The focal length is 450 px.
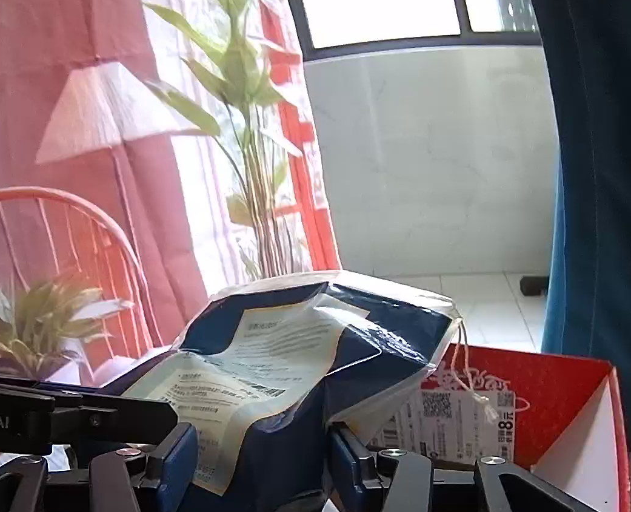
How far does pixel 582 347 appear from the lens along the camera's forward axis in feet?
1.193

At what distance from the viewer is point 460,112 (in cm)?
177.1

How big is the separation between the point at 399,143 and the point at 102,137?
149.7 cm

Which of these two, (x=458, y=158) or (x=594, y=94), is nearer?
(x=594, y=94)

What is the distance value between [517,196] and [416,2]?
0.943 meters

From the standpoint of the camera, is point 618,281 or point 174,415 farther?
point 618,281

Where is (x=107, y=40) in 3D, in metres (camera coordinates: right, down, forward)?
(-0.280, -0.320, 0.547)

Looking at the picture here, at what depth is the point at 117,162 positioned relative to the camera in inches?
23.01

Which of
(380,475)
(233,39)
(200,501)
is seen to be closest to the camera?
(380,475)

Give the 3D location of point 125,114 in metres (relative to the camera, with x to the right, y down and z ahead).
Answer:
(-0.263, -0.212, 0.588)

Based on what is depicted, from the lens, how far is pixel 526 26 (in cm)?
168.7

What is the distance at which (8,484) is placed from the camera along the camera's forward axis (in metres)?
0.065

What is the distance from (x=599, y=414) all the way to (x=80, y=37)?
2.288 feet

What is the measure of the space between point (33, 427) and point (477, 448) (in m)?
0.325

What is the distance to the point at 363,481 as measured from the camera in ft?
0.309

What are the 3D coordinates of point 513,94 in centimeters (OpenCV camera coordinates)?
(83.1, -69.5, 168.7)

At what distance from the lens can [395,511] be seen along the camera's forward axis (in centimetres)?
6.8

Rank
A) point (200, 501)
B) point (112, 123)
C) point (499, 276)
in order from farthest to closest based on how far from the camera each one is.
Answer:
point (499, 276)
point (112, 123)
point (200, 501)

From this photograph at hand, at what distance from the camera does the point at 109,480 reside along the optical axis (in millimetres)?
74

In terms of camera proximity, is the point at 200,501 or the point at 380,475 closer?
the point at 380,475

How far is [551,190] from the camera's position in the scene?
175.8 cm

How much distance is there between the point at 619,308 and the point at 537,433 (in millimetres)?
131

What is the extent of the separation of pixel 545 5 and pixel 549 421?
0.319 metres
